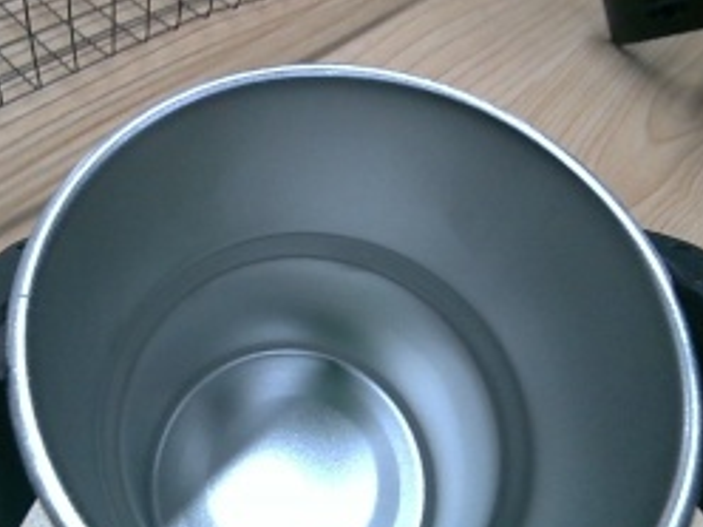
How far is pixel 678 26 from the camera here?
24.2 cm

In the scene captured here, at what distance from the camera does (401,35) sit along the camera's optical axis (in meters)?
0.243

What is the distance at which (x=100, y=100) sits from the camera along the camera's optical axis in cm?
19.2

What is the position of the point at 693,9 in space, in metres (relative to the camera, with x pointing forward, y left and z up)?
(0.235, -0.125, 0.093)

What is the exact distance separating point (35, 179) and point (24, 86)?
3.9 cm

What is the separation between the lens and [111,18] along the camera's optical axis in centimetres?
21.1

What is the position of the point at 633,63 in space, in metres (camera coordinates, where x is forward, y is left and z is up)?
(0.263, -0.116, 0.083)

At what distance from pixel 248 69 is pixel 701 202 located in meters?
0.165

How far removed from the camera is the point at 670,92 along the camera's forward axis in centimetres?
25.7

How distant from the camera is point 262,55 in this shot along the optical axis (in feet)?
0.721

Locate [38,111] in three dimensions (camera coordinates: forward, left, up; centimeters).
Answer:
(18.5, 9.8, 4.7)

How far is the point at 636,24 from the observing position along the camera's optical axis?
0.251 metres

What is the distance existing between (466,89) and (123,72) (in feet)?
0.403

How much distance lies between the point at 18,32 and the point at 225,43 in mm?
70

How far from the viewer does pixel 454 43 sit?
0.247 metres

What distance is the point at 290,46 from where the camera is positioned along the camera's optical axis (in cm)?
22.6

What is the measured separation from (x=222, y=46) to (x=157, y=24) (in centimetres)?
2.5

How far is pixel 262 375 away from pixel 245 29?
0.155 m
